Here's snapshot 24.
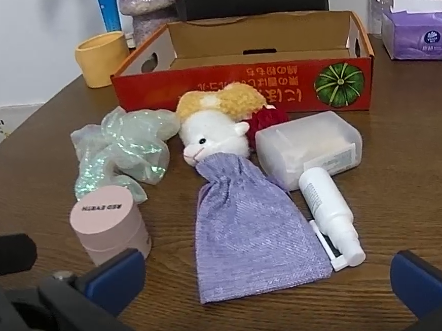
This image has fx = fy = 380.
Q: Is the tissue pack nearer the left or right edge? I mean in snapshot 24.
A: right
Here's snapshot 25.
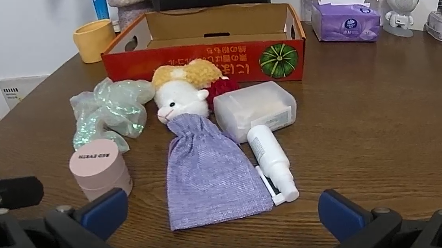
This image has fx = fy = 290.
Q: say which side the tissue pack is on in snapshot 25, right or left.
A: right
